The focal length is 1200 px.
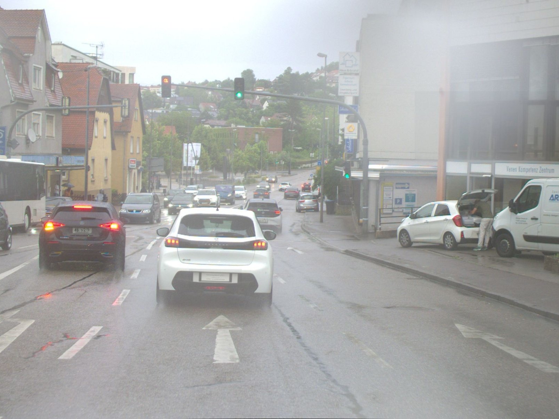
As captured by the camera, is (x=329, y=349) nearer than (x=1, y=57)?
Yes

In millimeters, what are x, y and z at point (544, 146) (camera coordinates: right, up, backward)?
(8051, 1892, -36377)

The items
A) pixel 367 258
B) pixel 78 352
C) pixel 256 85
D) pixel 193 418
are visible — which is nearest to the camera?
pixel 193 418

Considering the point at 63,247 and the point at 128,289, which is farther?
the point at 63,247

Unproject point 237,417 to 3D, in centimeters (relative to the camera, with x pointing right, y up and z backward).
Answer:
(-30, -147, -850)

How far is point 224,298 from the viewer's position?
1624 centimetres

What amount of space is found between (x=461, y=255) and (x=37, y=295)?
17.2m

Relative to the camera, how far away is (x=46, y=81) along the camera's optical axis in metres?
72.7

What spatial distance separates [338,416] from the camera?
28.6ft

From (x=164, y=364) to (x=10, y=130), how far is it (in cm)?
5070

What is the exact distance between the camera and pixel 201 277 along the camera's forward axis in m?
16.4

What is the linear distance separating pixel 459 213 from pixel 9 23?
42.9 m

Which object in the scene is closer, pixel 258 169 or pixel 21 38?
pixel 258 169

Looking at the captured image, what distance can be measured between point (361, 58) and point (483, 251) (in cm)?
2715

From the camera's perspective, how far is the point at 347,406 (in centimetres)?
921

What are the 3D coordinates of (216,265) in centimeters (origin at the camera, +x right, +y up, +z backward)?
(-86, -77, -1639)

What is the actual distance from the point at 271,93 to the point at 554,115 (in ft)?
64.7

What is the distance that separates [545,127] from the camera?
36.3m

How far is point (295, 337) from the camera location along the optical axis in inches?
546

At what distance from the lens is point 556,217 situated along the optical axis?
1251 inches

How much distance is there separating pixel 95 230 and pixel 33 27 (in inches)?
1935

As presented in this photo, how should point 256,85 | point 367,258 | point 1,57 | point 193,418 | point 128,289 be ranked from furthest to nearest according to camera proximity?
point 1,57 > point 256,85 > point 367,258 > point 128,289 > point 193,418

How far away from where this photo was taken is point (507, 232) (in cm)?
3345
